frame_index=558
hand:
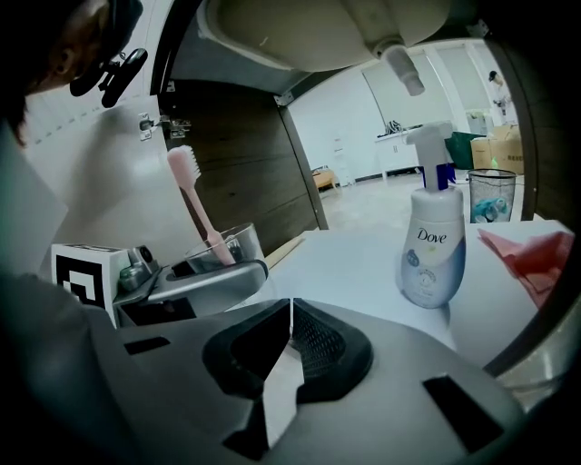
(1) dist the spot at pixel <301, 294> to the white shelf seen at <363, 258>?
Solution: From the spot at pixel <301, 294> to the white shelf seen at <363, 258> it is 12.7 centimeters.
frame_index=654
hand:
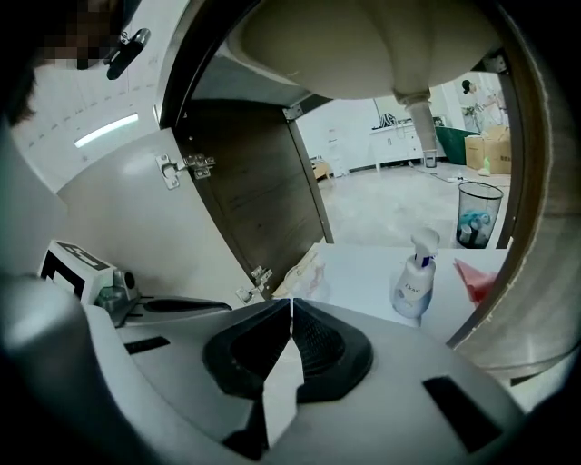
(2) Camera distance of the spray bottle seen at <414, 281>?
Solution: The spray bottle seen at <414, 281> sits 15.2 centimeters from the camera.
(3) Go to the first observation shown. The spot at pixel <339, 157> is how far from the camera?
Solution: Measured from the camera, the spot at pixel <339, 157> is 289.8 centimeters away.
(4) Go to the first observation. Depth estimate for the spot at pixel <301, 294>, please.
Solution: Measured from the camera, the spot at pixel <301, 294> is 21.0 centimeters away.
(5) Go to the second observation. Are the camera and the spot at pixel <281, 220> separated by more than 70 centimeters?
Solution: No.
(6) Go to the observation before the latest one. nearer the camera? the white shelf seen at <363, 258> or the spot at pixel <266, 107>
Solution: Of the white shelf seen at <363, 258> and the spot at pixel <266, 107>, the shallower in depth is the white shelf seen at <363, 258>.
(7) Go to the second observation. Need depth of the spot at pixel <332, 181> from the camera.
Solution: The distance between the camera and the spot at pixel <332, 181> comes out to 285.4 centimeters.
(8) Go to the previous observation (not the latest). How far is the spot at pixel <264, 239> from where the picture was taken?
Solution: The range from the camera to the spot at pixel <264, 239> is 34.9 centimeters.
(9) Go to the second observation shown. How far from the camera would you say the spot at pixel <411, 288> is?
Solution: As far as I can tell, the spot at pixel <411, 288> is 15.9 centimeters from the camera.
